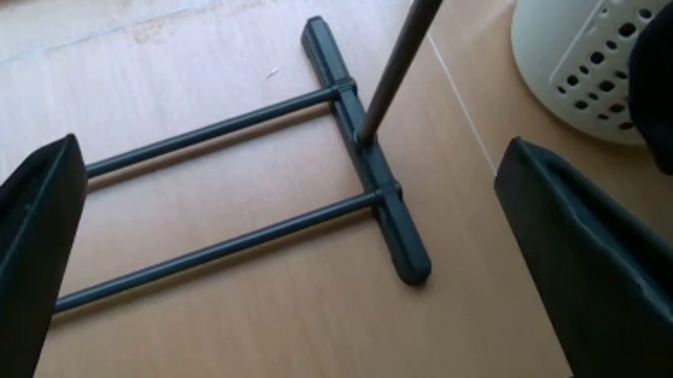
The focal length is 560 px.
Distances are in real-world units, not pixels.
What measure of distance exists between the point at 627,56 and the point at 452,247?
287 mm

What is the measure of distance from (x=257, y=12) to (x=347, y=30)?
0.135 metres

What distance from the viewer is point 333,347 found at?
2.252ft

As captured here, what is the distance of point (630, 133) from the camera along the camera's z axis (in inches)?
29.66

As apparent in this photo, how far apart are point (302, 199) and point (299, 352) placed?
19.2 cm

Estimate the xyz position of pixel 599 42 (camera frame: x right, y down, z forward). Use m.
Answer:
(0.278, -0.157, 0.648)

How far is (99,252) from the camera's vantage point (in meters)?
0.691

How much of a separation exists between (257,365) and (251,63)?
0.408 meters

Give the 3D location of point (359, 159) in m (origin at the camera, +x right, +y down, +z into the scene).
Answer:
(0.027, -0.037, 0.736)

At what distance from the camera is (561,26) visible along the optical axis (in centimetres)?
68.6

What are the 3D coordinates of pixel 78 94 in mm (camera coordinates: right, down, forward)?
(-361, -133, 751)

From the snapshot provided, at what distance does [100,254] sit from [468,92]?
54.6 cm

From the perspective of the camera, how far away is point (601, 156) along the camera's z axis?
2.641 ft

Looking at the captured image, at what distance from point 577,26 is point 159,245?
0.550 metres

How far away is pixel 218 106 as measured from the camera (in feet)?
2.501

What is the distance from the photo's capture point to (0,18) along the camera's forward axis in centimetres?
77.5

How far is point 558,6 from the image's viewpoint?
681 millimetres

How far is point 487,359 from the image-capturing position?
70.2 cm
